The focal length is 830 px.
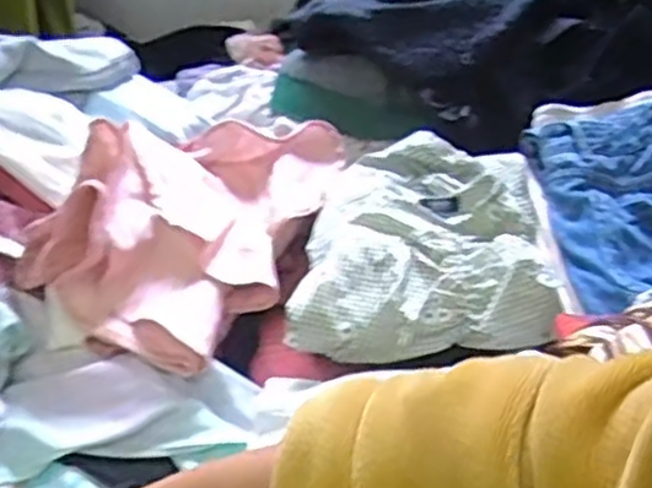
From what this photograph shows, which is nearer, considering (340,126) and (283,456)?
(283,456)

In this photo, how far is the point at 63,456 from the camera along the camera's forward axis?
77.2cm

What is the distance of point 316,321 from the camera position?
0.79m

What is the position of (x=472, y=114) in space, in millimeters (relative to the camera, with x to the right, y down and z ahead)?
(176, -155, 989)

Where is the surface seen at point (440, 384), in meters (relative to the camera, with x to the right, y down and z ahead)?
(0.047, 0.057, 0.334)

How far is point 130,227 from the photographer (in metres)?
0.87

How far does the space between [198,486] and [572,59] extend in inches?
31.51

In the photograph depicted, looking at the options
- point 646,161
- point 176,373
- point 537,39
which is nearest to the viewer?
point 176,373

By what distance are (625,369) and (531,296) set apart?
0.50 meters

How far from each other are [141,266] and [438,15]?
1.533 ft

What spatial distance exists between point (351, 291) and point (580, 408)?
0.53 m

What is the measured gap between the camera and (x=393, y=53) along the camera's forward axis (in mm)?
1020

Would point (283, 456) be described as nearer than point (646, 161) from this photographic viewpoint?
Yes

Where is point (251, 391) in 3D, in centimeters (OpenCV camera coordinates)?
(-7.1, 14.5, 82.7)

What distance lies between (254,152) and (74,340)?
0.31 meters

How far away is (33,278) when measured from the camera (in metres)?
0.84

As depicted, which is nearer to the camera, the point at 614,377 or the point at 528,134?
the point at 614,377

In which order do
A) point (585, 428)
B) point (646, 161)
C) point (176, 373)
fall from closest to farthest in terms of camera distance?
point (585, 428) < point (176, 373) < point (646, 161)

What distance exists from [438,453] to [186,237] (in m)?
0.60

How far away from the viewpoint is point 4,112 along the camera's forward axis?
36.34 inches

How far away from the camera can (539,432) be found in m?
0.29

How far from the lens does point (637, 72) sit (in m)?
1.00

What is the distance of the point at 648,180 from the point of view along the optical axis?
2.884ft
